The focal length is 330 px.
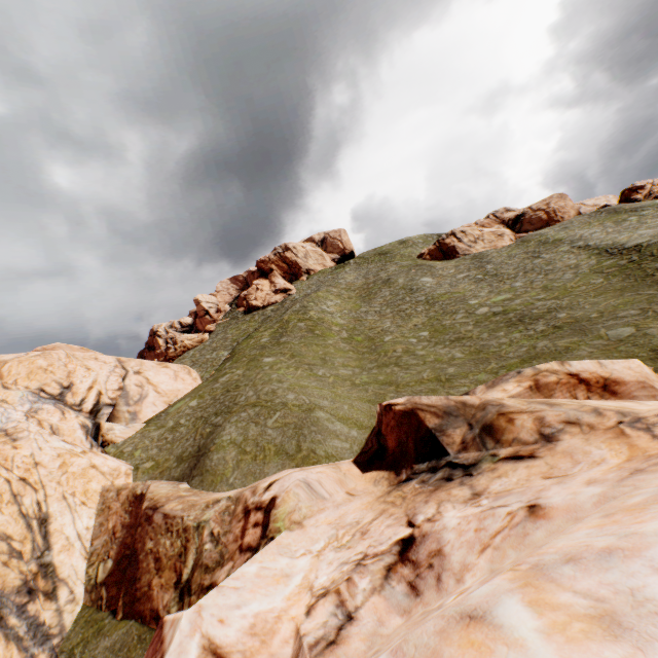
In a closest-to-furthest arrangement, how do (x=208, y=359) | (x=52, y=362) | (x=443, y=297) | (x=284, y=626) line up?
(x=284, y=626) → (x=52, y=362) → (x=443, y=297) → (x=208, y=359)

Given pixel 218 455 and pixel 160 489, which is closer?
pixel 160 489

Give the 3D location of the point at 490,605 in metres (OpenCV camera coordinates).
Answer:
(1.23, 2.10, 2.50)

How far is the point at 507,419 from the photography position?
387 inches

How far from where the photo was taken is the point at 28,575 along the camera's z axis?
421 inches

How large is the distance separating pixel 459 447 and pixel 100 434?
76.6 feet

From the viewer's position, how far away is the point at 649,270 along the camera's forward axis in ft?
73.8

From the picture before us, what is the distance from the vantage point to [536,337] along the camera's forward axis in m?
21.6

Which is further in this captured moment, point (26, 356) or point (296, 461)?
point (26, 356)

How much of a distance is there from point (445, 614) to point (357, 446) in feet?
44.3

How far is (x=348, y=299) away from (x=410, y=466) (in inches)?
1611

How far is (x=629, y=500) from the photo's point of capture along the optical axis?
404cm

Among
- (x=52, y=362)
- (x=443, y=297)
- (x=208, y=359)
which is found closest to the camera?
(x=52, y=362)

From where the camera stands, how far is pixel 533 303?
27.0m

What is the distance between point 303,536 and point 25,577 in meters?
9.54

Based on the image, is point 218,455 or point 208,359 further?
point 208,359

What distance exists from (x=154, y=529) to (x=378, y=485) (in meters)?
8.45

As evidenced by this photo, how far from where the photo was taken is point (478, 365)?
2148 centimetres

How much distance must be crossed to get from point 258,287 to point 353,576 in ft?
245

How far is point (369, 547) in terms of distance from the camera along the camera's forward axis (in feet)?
24.5

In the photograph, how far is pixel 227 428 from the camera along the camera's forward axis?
1859 cm

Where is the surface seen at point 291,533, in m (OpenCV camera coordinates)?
(-1.04, 5.64, 9.09)

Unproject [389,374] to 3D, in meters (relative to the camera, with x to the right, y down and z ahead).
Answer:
(4.46, 3.39, 24.41)
